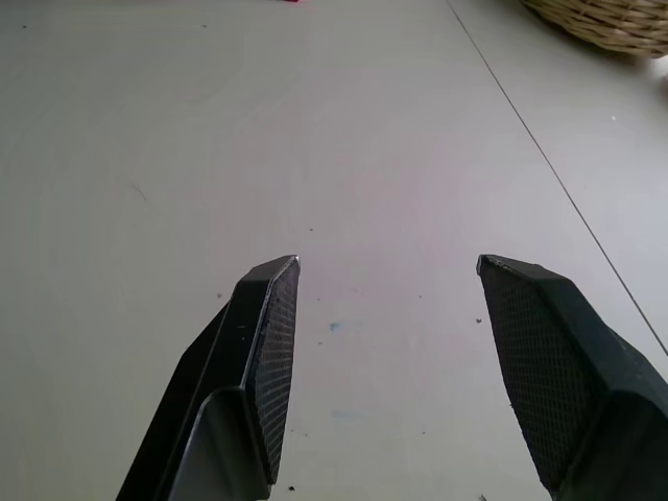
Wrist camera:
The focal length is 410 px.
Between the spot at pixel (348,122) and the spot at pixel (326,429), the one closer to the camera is the spot at pixel (326,429).
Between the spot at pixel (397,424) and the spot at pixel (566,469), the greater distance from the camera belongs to the spot at pixel (397,424).
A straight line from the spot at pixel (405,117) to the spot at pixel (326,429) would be 7.4 inches long.
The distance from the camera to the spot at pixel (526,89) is 12.3 inches.
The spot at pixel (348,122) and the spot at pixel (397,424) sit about 6.4 inches from each other.
